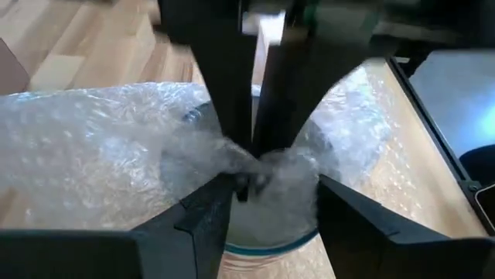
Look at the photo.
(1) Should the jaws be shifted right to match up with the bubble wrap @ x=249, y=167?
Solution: No
